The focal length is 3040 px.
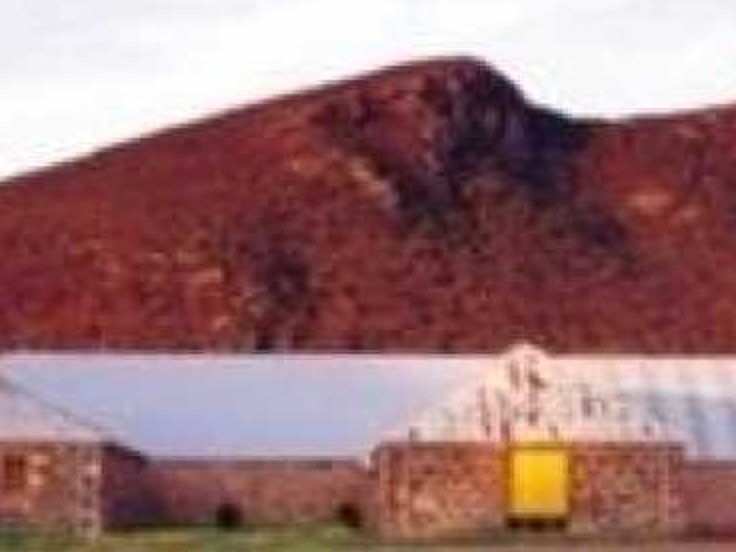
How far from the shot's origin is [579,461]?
68.2 m

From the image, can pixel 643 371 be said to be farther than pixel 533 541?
Yes

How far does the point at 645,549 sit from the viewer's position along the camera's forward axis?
58.8 metres

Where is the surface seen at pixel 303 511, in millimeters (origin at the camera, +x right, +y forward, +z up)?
(-1488, 69864, -5386)

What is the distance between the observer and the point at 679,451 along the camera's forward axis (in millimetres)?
68289

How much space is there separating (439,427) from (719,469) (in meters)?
7.05

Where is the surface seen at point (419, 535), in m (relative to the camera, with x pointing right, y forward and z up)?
(1.09, 65.19, -5.54)

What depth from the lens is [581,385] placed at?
228 ft

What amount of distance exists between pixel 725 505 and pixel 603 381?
521 cm

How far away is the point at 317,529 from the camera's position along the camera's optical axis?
66921mm

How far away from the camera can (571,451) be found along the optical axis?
224 ft

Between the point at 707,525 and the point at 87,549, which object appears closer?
the point at 87,549

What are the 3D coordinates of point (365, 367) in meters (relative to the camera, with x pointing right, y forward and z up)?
(-0.07, 76.96, -2.30)

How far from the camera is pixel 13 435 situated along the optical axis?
221 feet

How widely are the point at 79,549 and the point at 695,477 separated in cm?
1769

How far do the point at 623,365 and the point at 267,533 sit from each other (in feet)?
47.5

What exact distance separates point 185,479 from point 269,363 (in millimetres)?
7312

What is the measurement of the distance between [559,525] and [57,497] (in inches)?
439

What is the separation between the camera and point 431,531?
2613 inches

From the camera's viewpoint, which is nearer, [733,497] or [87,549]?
[87,549]

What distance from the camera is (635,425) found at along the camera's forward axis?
2699 inches
